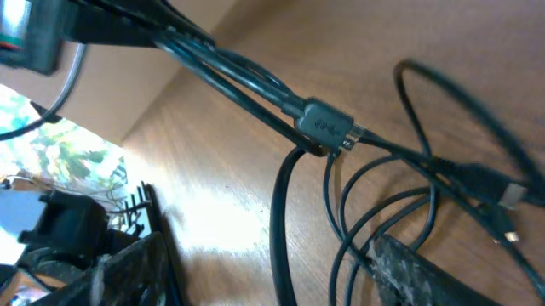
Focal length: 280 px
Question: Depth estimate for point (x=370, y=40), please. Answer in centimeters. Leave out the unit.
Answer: 38.1

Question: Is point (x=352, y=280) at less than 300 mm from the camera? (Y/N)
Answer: Y.

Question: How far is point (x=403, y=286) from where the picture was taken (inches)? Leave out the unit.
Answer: 3.0

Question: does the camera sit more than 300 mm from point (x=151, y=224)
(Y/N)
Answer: Y.

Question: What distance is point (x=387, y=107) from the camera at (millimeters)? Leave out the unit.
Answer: 307

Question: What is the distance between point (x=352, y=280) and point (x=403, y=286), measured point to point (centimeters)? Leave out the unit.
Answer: 17.8

